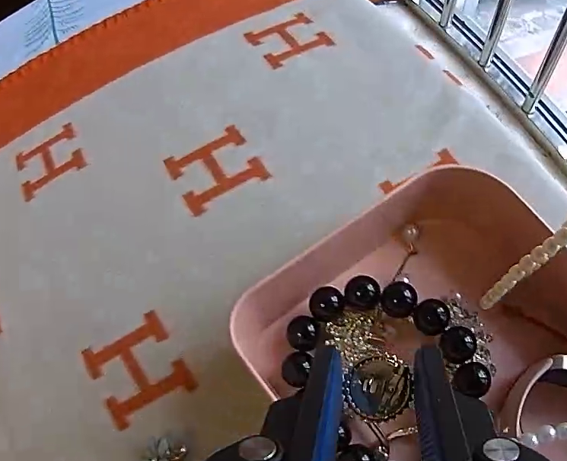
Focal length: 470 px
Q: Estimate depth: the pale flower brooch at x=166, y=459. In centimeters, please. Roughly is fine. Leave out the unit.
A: 19
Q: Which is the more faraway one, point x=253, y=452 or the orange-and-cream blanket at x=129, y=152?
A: orange-and-cream blanket at x=129, y=152
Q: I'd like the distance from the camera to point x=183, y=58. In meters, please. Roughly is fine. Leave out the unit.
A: 0.30
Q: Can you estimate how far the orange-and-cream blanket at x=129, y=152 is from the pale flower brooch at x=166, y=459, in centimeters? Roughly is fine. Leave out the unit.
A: 17
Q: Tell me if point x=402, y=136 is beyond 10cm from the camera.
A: Yep
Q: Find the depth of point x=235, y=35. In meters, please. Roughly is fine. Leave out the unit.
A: 0.30
